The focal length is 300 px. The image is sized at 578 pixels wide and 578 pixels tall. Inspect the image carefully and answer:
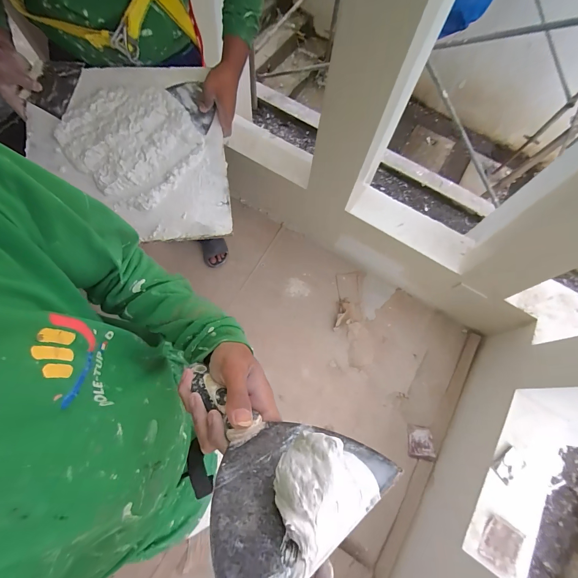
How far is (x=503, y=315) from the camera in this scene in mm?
1285

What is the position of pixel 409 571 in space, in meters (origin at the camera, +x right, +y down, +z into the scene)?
(0.469, 1.102, 1.173)

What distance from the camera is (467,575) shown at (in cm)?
107.7

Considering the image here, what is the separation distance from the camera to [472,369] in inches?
55.89

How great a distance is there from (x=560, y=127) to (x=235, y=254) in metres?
2.376

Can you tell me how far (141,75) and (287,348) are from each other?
3.916 feet

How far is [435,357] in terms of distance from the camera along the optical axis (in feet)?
4.739

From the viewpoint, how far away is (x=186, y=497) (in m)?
0.492

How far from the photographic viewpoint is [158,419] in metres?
0.354

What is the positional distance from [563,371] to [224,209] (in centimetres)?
119.8

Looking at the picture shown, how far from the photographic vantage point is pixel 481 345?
1431 millimetres

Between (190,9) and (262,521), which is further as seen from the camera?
(190,9)

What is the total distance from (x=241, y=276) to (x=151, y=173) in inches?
36.84

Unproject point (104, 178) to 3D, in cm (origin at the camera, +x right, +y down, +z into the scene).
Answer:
(-38.2, -22.9, 62.3)

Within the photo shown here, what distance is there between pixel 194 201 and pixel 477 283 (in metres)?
1.144

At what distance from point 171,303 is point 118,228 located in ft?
0.398

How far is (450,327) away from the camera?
4.837 feet

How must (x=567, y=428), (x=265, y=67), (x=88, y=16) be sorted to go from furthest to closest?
(x=265, y=67) → (x=567, y=428) → (x=88, y=16)

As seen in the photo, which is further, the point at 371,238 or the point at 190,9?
the point at 371,238

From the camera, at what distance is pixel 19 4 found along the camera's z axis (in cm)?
59.0

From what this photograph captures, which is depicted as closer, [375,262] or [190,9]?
[190,9]

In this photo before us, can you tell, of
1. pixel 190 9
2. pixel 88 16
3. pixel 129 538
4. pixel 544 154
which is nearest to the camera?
pixel 129 538

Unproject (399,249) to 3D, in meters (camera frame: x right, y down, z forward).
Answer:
(0.507, -0.180, 1.385)
